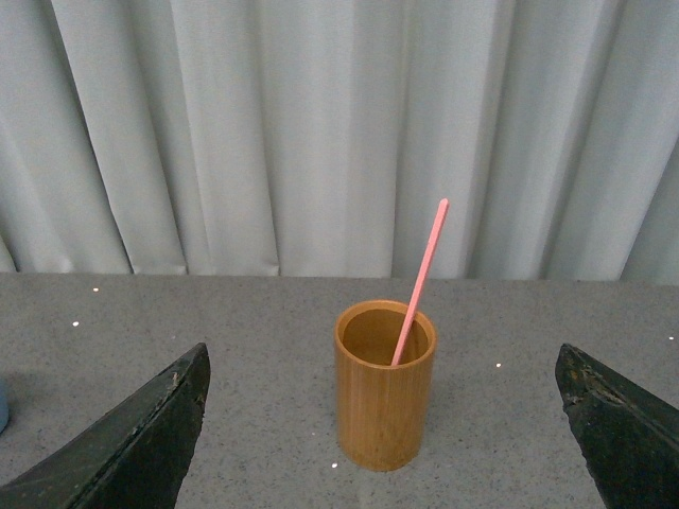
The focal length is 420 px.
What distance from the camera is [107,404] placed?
1.429 ft

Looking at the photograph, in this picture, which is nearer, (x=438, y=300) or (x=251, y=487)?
(x=251, y=487)

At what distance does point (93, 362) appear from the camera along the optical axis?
0.488 m

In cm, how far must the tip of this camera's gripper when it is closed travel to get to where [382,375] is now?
22.0

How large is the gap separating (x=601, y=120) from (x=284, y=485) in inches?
23.45

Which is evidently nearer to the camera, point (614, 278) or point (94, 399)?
point (94, 399)

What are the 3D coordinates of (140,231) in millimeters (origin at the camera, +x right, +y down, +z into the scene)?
(-283, -40, 598)

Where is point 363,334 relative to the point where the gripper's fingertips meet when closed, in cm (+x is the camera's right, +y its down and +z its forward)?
(1.3, 4.4, 27.6)

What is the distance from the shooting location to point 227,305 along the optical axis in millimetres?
577

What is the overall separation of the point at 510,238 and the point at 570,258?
0.389 ft

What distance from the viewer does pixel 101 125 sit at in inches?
19.95

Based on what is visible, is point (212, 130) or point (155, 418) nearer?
point (155, 418)

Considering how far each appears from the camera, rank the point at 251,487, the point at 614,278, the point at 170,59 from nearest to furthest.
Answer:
the point at 251,487 < the point at 170,59 < the point at 614,278

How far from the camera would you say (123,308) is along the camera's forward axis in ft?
1.880

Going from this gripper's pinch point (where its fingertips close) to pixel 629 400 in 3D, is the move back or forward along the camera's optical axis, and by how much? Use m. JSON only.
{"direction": "back", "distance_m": 0.023}

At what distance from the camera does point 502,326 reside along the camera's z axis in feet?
1.776

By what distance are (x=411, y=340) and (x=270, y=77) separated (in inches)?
14.46

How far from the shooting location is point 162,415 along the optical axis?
77 mm

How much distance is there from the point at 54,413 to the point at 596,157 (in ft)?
2.427

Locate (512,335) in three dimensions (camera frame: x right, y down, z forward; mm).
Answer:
(216, 95, 525)

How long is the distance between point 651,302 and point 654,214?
0.132 metres

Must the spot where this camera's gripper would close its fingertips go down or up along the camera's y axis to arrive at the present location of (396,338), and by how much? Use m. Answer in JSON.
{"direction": "down", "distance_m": 0.048}

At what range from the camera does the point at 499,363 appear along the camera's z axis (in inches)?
19.04

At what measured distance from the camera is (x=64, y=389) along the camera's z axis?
45.3cm

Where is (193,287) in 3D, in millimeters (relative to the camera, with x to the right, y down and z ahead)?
(-212, 41, 611)

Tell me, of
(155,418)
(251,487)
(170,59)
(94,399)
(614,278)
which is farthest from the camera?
(614,278)

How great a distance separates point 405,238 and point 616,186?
0.299 meters
